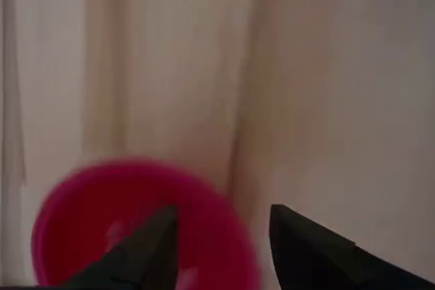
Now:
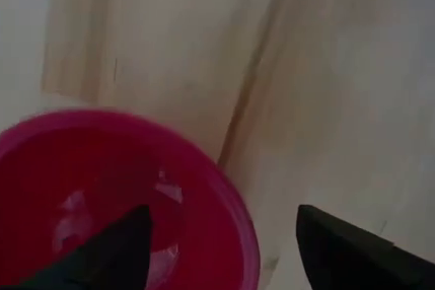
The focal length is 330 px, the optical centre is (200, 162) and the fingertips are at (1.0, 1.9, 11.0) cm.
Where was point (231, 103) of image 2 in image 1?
[228, 138]
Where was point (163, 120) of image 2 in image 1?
[176, 160]
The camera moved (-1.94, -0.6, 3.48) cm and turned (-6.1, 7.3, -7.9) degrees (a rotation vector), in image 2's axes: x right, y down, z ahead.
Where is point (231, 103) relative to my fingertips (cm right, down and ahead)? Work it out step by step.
Match in image 1: (228, 138)
Lens distortion: small
With the camera's turn undone = (228, 138) rotated by (6.1, -7.3, 7.9) degrees = (192, 104)
Disparity in x = 192 − 231 = -39 px
Pixels from centre = 192 − 200 = -8 px
Depth = (focal length × move right − pixels from centre × move ahead) / disparity = (330 × (-1.94) − (-8) × 3.48) / (-39) = (-640.2 − (-27.84)) / (-39) = -612.36 / (-39) = 15.7 cm
Right of the camera = (x − centre x) × depth / focal length = (231 − 200) × 15.7 / 330 = 1.5 cm
Down from the camera = (y − centre y) × depth / focal length = (103 − 162) × 15.7 / 330 = -2.8 cm
Offset = (right, down, depth) − fingertips = (1.5, -2.8, 15.7) − (1.0, 1.9, 11.0) = (0.5, -4.7, 4.7) cm
Is that point where the fingertips would close? no
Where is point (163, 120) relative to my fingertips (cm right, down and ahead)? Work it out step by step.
Match in image 1: (176, 160)
Lens distortion: small
With the camera's turn undone = (176, 160) rotated by (6.1, -7.3, 7.9) degrees = (136, 118)
Disparity in x = 136 − 163 = -27 px
Pixels from centre = 136 − 200 = -64 px
Depth = (focal length × move right − pixels from centre × move ahead) / disparity = (330 × (-1.94) − (-64) × 3.48) / (-27) = (-640.2 − (-222.72)) / (-27) = -417.48 / (-27) = 15.5 cm
Right of the camera = (x − centre x) × depth / focal length = (163 − 200) × 15.5 / 330 = -1.7 cm
Down from the camera = (y − centre y) × depth / focal length = (120 − 162) × 15.5 / 330 = -2.0 cm
Offset = (right, down, depth) − fingertips = (-1.7, -2.0, 15.5) − (1.0, 1.9, 11.0) = (-2.7, -3.9, 4.5) cm
Is that point where the fingertips would close? no
